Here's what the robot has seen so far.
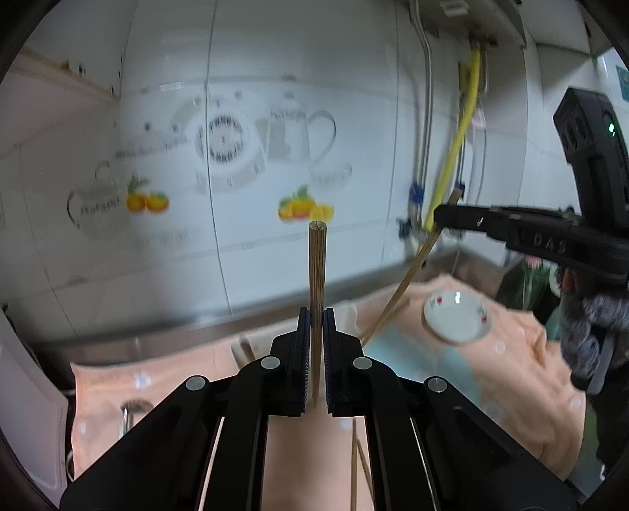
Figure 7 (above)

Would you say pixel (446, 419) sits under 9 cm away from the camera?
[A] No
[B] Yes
[B] Yes
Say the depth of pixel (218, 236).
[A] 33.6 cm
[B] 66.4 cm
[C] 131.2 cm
[A] 33.6 cm
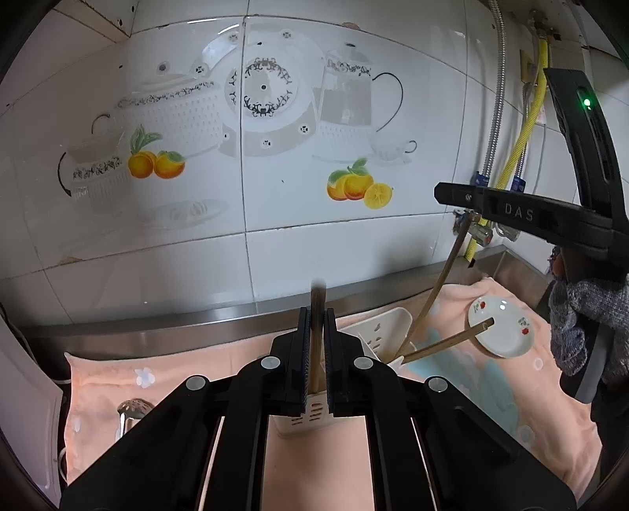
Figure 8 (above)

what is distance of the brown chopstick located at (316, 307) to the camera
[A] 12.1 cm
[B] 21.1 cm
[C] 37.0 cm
[A] 12.1 cm
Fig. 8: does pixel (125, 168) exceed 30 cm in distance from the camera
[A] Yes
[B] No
[B] No
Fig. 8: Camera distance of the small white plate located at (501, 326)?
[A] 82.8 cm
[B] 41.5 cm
[B] 41.5 cm
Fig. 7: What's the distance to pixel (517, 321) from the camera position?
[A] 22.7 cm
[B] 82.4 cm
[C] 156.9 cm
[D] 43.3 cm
[D] 43.3 cm
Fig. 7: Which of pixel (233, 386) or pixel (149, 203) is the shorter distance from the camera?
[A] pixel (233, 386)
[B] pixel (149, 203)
[A] pixel (233, 386)
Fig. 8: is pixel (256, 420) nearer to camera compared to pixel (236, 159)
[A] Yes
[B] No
[A] Yes
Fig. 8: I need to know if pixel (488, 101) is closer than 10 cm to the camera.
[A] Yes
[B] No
[B] No
